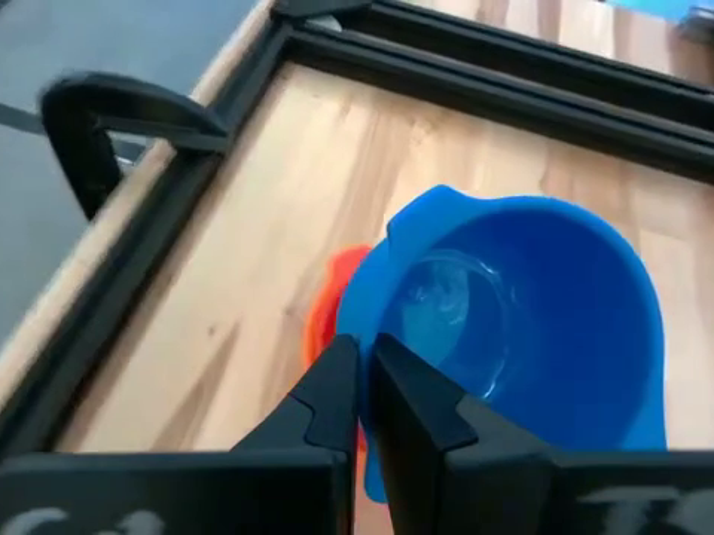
At what distance from the camera does pixel (390, 451) appear? Reply in plain English. -> From where the picture was taken, pixel (390, 451) is about 84 mm away.
From the camera, how far is pixel (194, 482)? Reply in plain English. -> The depth of pixel (194, 482) is 34 mm.
From this vantage point, how far off is pixel (570, 332)? Reply in plain English. -> The range from the camera to pixel (570, 332) is 140 mm.
